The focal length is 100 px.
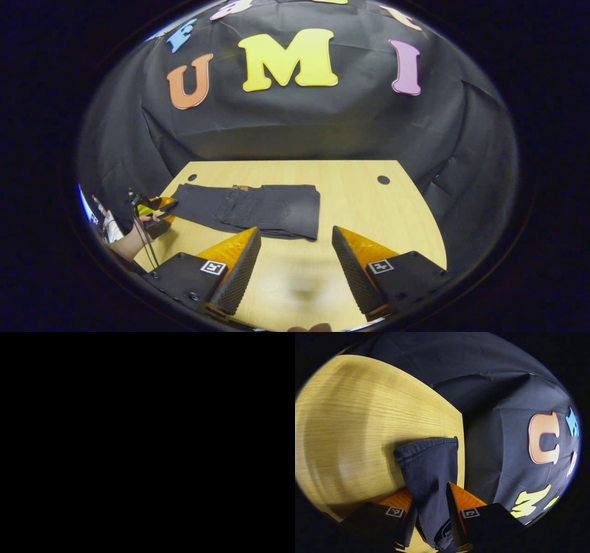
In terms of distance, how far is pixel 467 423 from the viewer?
1.604 feet

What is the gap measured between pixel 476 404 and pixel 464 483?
1.581 feet

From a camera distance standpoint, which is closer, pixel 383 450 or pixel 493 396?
pixel 383 450

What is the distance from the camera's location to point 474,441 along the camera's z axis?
474 mm

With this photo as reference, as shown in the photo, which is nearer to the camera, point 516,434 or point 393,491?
point 393,491

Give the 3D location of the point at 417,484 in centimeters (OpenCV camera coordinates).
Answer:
(-3.3, 6.4, 11.8)

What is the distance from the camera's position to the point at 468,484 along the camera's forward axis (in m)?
0.486

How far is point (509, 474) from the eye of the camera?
1.268 feet

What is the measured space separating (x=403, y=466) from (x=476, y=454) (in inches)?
16.70

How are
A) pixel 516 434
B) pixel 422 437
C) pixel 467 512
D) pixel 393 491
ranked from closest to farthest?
pixel 467 512 < pixel 393 491 < pixel 422 437 < pixel 516 434

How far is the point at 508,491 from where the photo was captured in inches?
14.86

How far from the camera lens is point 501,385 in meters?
0.367

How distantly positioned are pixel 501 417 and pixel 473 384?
25.4 centimetres

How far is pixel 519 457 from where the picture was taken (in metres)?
0.369

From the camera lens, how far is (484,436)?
44.6 cm

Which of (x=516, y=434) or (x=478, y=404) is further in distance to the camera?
(x=478, y=404)

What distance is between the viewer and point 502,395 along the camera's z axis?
379 millimetres

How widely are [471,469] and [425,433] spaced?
38.9 centimetres

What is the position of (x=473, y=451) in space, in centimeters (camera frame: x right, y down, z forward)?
(15.4, 5.1, 47.6)

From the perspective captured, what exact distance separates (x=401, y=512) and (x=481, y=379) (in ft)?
2.010

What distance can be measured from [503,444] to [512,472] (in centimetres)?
16.9

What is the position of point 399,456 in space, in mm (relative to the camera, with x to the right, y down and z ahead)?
(-47, 17, 100)

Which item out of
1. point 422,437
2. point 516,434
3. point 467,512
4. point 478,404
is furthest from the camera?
point 478,404
